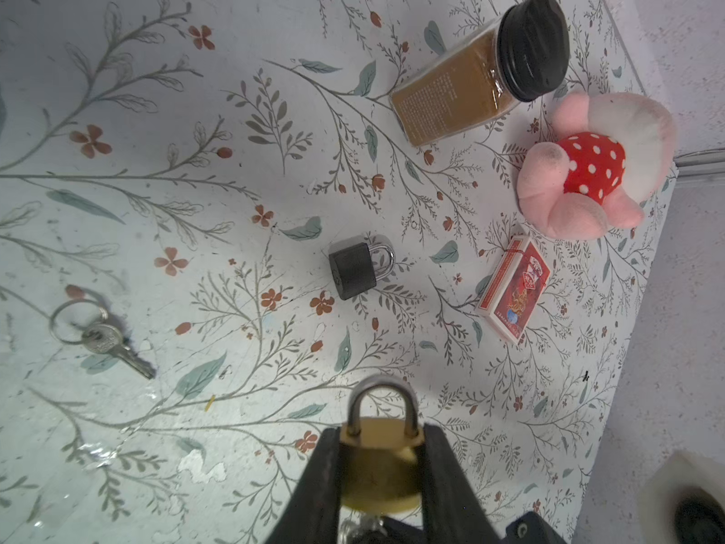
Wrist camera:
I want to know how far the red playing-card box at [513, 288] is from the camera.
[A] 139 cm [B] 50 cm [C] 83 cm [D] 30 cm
D
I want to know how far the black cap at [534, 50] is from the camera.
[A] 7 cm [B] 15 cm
B
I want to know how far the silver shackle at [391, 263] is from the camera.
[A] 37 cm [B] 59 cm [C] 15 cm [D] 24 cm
D
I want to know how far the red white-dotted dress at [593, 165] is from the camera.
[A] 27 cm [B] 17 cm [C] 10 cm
A
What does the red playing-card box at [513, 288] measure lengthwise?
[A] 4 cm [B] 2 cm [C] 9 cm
C
